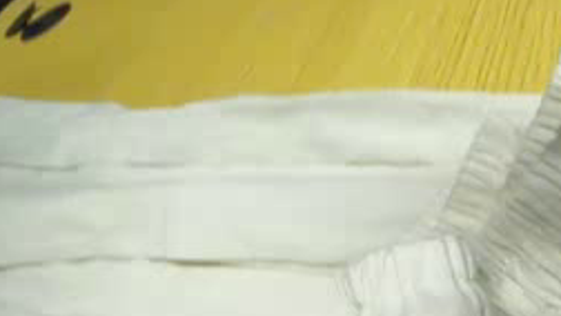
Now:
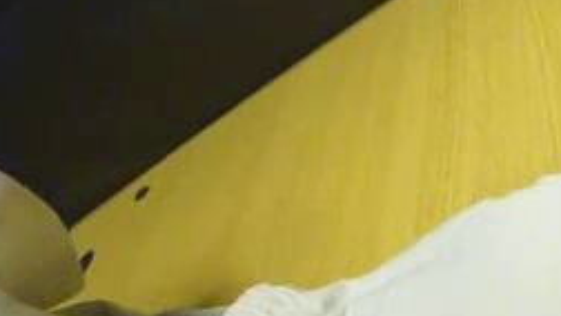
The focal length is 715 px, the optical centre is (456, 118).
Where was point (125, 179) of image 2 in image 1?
out of view
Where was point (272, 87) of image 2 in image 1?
out of view
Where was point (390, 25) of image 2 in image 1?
out of view
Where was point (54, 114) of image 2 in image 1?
out of view
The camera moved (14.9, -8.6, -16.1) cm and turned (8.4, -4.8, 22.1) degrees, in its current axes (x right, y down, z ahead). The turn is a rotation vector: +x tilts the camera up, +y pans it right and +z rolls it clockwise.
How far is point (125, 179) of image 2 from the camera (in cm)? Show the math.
Same point in image 1: out of view, so can't triangulate
Depth by eye ≈ 76.4 cm
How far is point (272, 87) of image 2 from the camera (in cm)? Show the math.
Same point in image 1: out of view, so can't triangulate
Depth by eye ≈ 70.4 cm
